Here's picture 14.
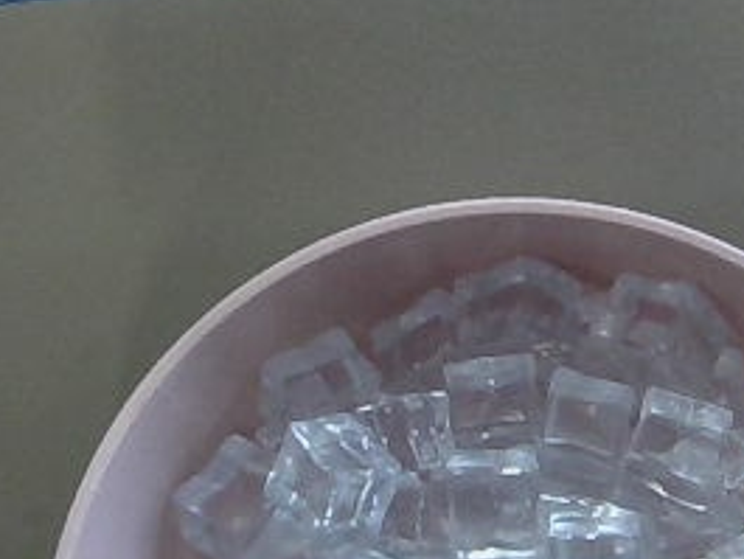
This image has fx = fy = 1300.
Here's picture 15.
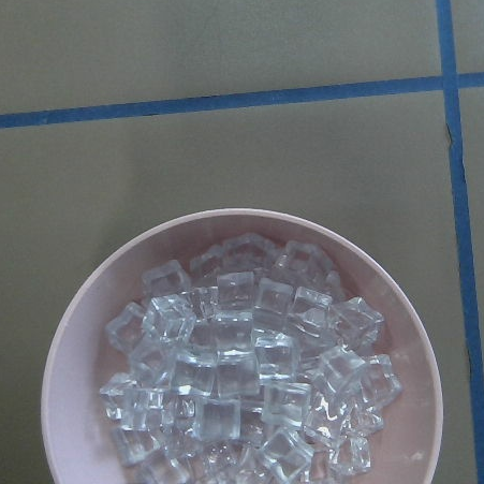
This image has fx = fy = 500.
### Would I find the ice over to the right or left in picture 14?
Left

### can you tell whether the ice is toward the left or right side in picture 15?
Left

